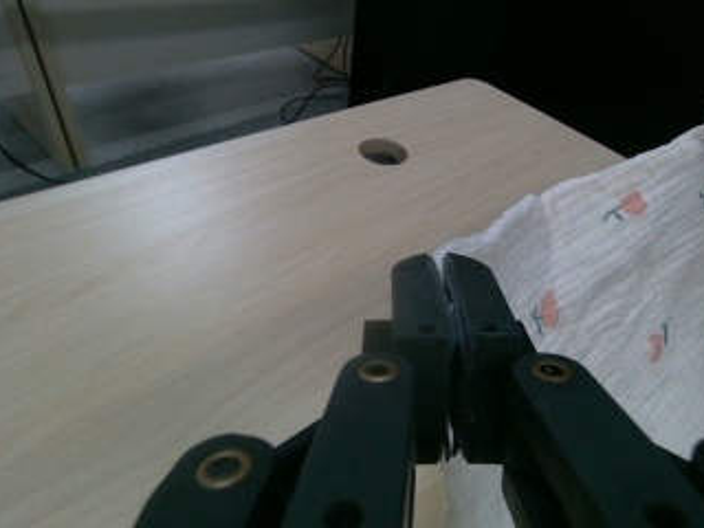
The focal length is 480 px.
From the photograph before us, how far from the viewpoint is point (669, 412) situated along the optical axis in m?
0.26

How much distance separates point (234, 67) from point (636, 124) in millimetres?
1643

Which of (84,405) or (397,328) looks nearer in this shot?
(397,328)

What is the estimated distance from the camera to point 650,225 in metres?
0.23

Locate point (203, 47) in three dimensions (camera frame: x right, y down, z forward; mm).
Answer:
(-457, -674, 1520)

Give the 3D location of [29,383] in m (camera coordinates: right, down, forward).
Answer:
(-0.168, 0.063, 0.264)

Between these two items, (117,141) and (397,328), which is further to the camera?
(117,141)

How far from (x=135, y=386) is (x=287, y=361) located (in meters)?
0.08

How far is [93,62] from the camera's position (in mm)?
1323

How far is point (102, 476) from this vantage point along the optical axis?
23.4 cm

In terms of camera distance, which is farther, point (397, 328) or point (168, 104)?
point (168, 104)

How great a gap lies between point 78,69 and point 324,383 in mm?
1366

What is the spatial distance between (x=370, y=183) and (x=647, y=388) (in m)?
0.27

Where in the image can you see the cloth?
(632, 289)

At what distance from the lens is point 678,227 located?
0.24 m

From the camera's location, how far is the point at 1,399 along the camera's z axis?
0.842 feet

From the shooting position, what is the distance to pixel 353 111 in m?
0.52

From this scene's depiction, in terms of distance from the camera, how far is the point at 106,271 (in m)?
0.32
